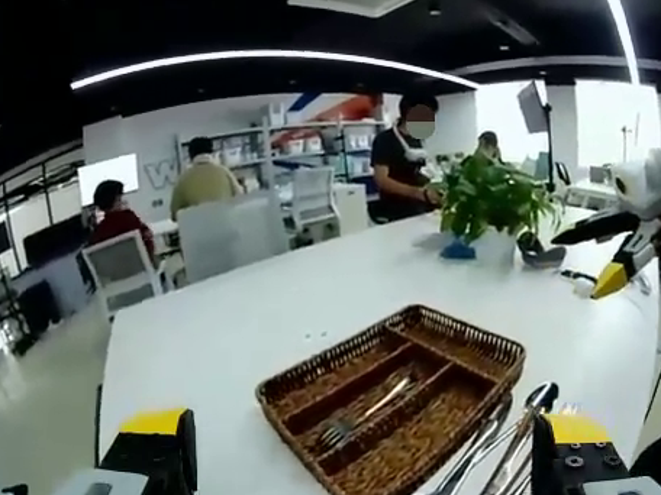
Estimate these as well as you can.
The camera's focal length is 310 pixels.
the potted plant @ (489, 200) distance from viewpoint	72.3 cm.
nearer to lens (pixel (584, 107) / the white table @ (235, 327))	The white table @ (235, 327).
the brown wicker tray @ (467, 333) camera range	48.4 cm.
pixel (405, 22) distance from lens	293.8 cm.
pixel (426, 13) camera distance	269.0 cm.
proximity winner pixel (610, 290) vs pixel (571, 310)	Pixel (610, 290).
distance from camera to pixel (416, 252)	101.2 cm.
straight-line distance pixel (584, 107) to the brown wicker tray @ (467, 333)	539.9 cm.
